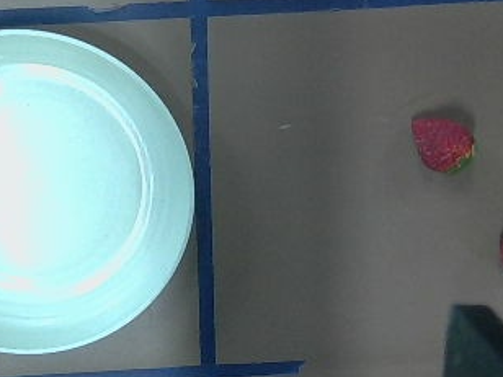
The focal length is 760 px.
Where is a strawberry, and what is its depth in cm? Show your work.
Position in the image: (443, 141)
Endpoints: (417, 145), (474, 145)
Span in the image = 474 - 417 = 57 px
Real span ~ 3.2 cm
Depth = focal length * real span / span in the image = 760 * 3.2 / 57 = 42.7 cm
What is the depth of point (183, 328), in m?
0.494
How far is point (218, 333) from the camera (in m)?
0.496
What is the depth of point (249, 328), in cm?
49.6
